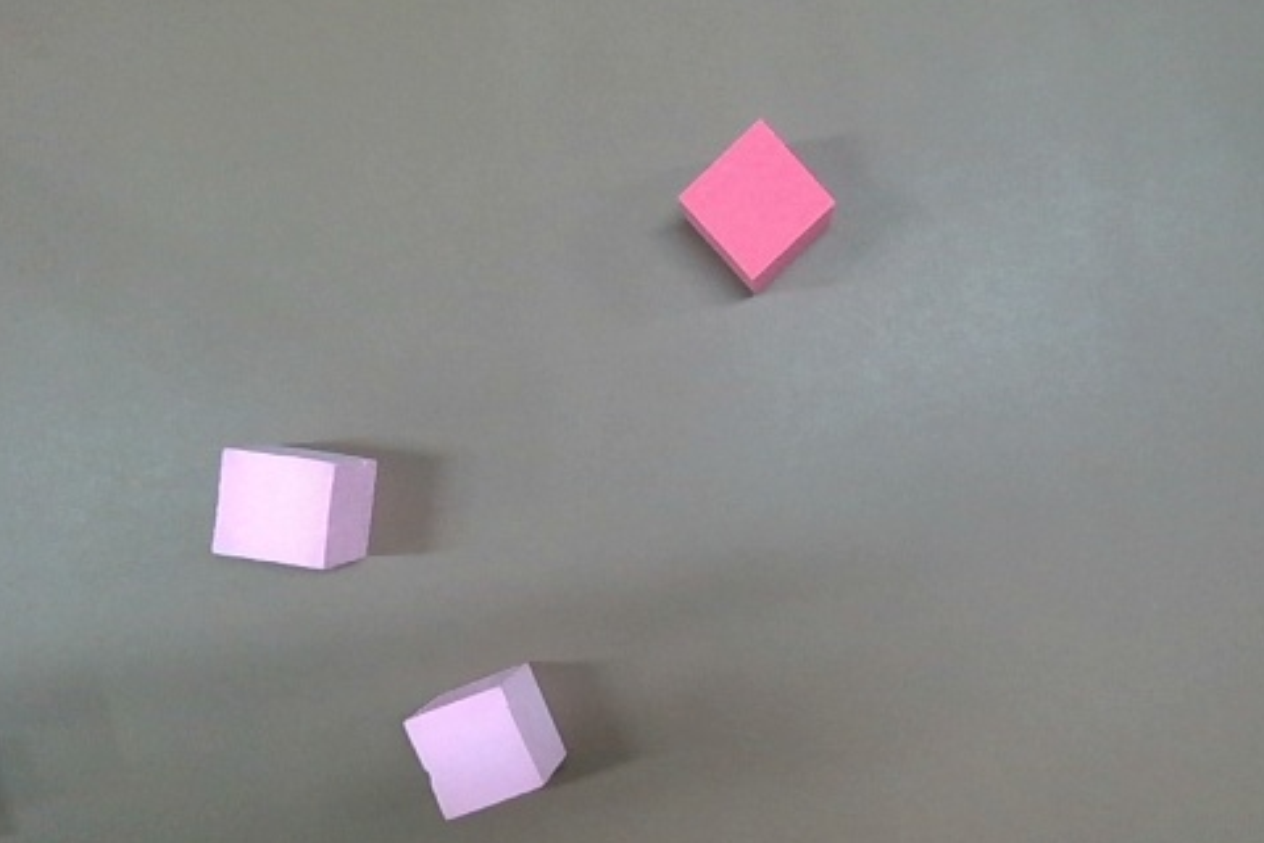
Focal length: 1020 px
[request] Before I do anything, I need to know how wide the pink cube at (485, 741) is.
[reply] 7.3 cm
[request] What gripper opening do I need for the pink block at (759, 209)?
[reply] 6.3 cm
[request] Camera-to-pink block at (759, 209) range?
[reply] 52.6 cm
